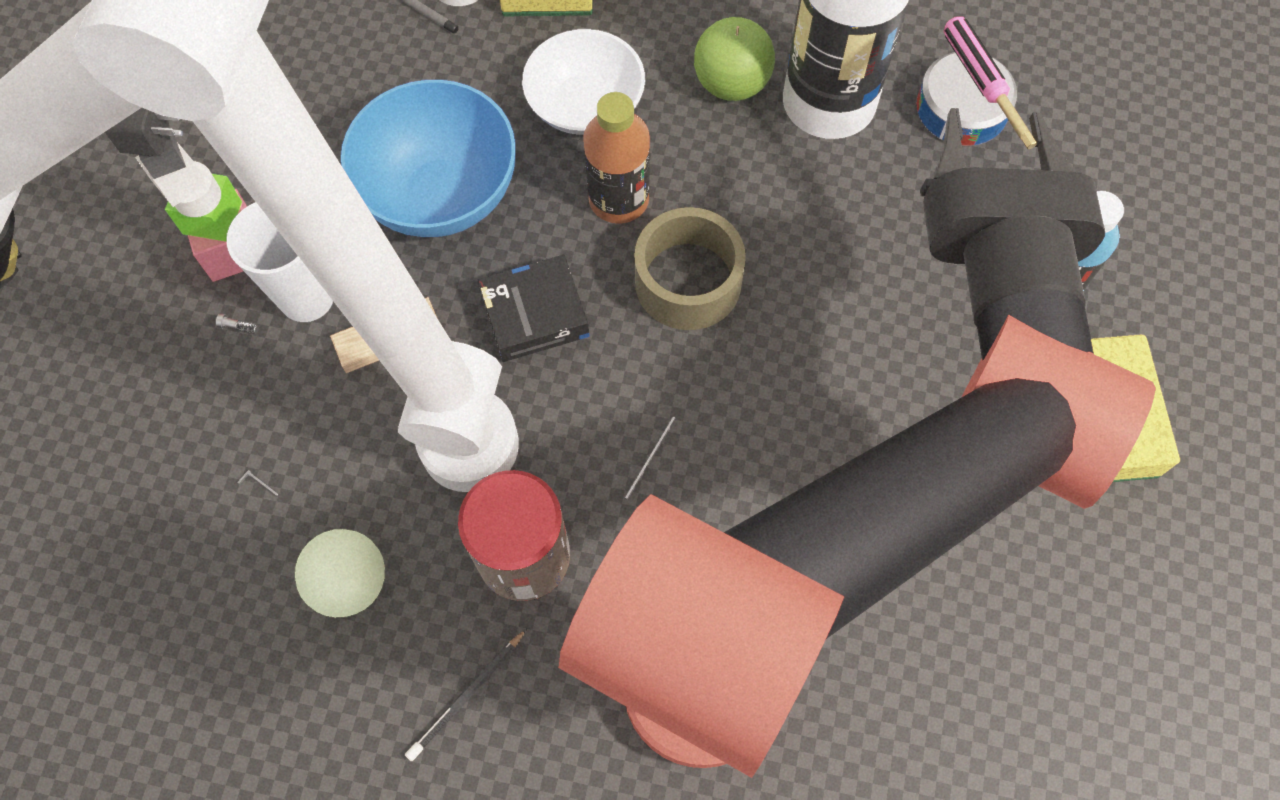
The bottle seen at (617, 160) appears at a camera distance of 96.2 cm.
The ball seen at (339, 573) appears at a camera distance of 86.7 cm.
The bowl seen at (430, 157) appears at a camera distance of 107.2 cm.
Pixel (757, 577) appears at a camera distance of 50.7 cm.
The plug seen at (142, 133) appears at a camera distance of 84.8 cm.
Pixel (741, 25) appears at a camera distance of 104.9 cm.
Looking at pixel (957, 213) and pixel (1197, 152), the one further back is pixel (1197, 152).
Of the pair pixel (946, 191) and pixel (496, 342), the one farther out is pixel (496, 342).
